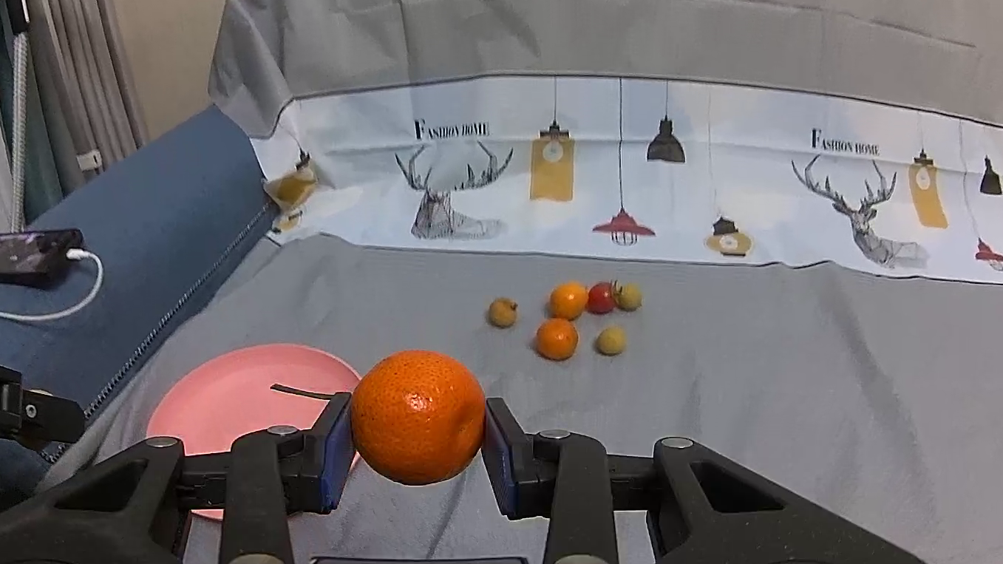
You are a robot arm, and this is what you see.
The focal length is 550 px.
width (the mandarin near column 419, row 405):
31 millimetres.
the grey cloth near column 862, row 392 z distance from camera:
378 millimetres.
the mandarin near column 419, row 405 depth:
123 millimetres.
